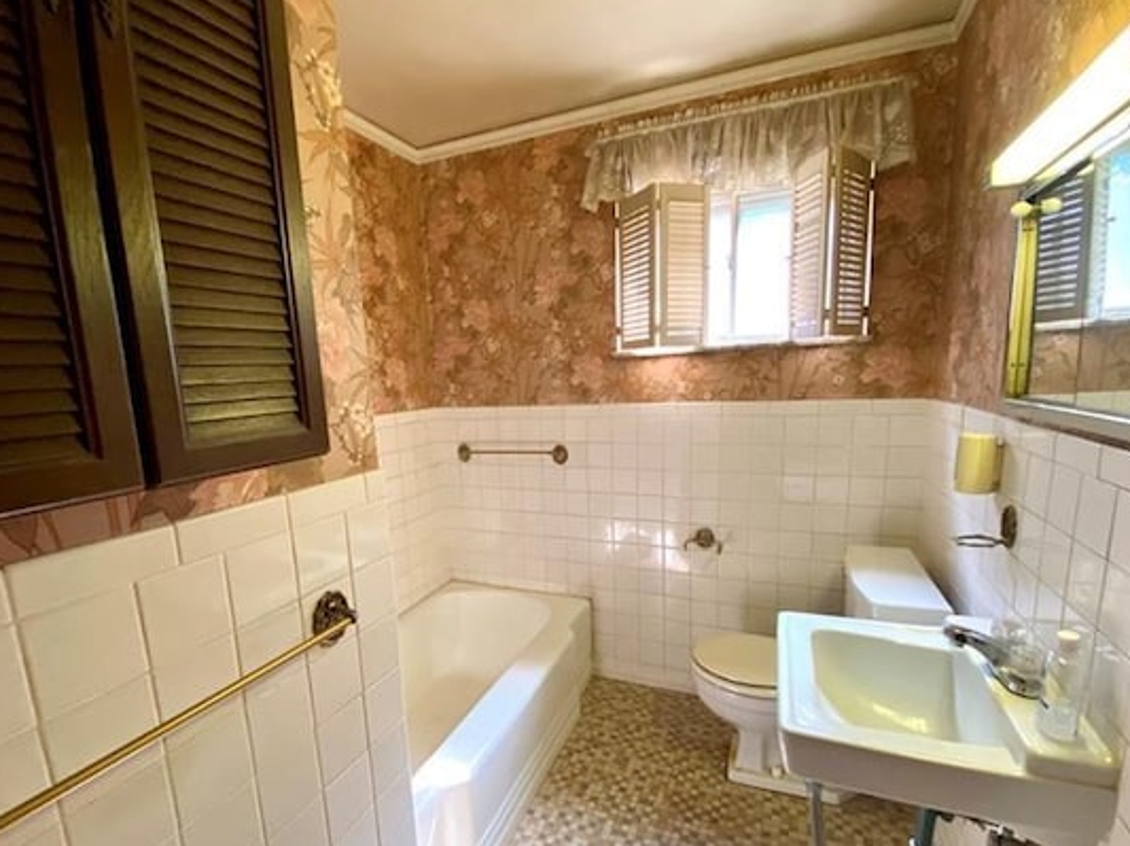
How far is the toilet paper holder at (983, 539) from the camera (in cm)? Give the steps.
Opposite edges: (955, 544), (1016, 508)
Physical span ≈ 15.7 cm
Span in pixels = √((1016 − 955)² + (544 − 508)²) = 71 px
Focal length ≈ 540 px
Distance = focal length × physical span / span in pixels = 540 × 15.7 / 71 = 119.4 cm
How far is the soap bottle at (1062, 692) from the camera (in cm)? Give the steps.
Opposite edges: (1070, 628), (1057, 741)
Physical span ≈ 18.6 cm
Span in pixels = √((1070 − 1057)² + (741 − 628)²) = 114 px
Distance = focal length × physical span / span in pixels = 540 × 18.6 / 114 = 88.1 cm
